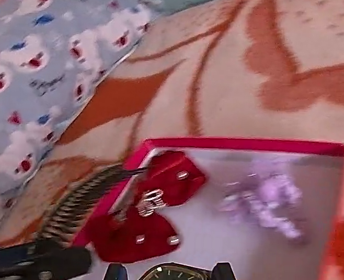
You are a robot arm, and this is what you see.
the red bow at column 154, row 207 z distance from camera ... 11.2 inches.
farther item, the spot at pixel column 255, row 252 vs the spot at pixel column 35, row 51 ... The spot at pixel column 35, row 51.
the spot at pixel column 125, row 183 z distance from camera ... 12.9 inches.
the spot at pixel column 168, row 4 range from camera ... 22.7 inches.
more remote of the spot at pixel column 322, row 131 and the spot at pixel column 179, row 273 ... The spot at pixel column 322, row 131.
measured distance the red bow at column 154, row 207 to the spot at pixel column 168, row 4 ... 17.1 inches.
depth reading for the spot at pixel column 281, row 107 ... 12.9 inches.
